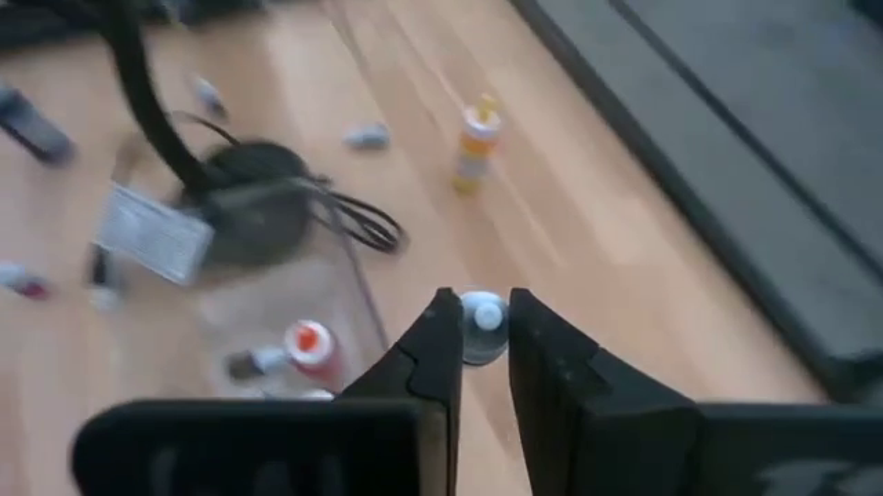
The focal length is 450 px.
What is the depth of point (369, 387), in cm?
6.3
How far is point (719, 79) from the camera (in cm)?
185.2
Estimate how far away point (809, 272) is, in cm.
144.2
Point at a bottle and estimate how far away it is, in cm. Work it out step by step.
Position in the image: (483, 119)
Edge pixels: (460, 142), (493, 147)
Apparent size = √((493 − 460)² + (147 − 142)²) = 33 px
Real size ≈ 3.0 cm
Distance = focal length × real size / apparent size = 450 × 3.0 / 33 = 40.9 cm
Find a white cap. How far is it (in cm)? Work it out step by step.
Position in the image: (308, 336)
Edge pixels: (294, 324), (324, 361)
Apparent size = √((324 − 294)² + (361 − 324)²) = 48 px
Real size ≈ 3.1 cm
Distance = focal length × real size / apparent size = 450 × 3.1 / 48 = 29.1 cm
